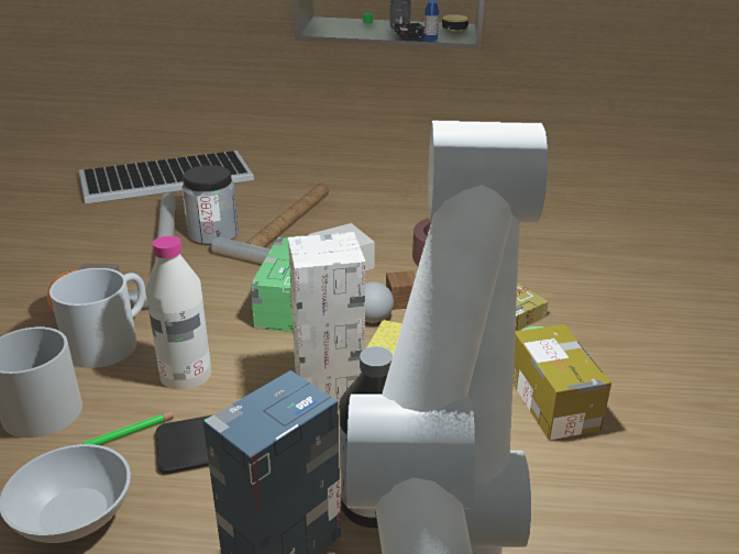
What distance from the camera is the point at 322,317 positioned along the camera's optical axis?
853 mm

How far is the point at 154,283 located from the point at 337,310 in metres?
0.214

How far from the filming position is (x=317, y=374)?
89.1 centimetres

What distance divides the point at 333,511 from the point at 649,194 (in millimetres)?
996

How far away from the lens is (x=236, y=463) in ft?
2.093

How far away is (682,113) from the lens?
1.865 m

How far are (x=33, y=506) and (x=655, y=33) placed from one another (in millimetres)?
2442

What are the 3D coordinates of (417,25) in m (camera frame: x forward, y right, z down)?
(2.426, 0.150, -0.787)

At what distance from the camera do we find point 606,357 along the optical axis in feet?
3.324

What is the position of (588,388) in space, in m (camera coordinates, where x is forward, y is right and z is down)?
(0.851, 0.244, 0.124)

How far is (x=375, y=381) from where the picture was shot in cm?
70.5

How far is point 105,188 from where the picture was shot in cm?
141.6

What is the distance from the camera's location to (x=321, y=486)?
0.706m

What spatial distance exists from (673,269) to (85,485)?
901mm

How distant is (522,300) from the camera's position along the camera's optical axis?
1.082 m

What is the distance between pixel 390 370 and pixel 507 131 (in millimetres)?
184

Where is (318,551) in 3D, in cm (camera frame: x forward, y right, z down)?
(74.3, -4.8, 26.2)

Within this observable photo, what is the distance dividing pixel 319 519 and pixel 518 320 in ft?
1.471
